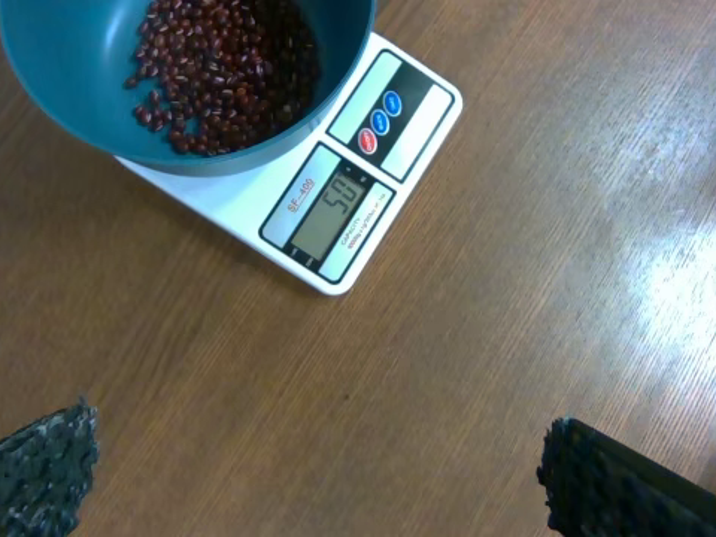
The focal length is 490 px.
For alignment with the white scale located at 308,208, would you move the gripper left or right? Going by the photo, left.
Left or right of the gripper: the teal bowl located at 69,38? From what I can see, left.
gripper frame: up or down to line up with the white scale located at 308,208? You'd move down.
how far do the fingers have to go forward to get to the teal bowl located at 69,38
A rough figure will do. Looks like 0.21 m.
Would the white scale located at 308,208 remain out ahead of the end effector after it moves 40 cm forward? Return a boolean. false
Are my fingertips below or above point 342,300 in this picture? In the picture, the fingertips are below point 342,300.
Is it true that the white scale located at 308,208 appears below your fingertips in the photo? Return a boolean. False.
